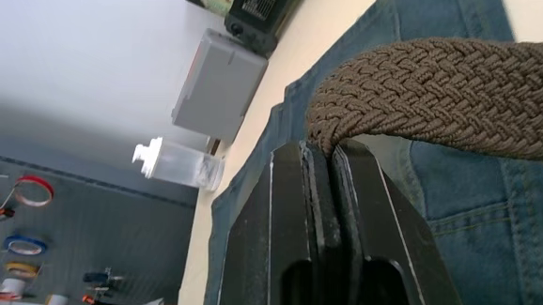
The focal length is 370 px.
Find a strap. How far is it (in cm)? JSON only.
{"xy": [512, 100], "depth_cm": 8.1}
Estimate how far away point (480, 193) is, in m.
0.176
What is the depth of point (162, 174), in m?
0.693
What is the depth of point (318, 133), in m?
0.085
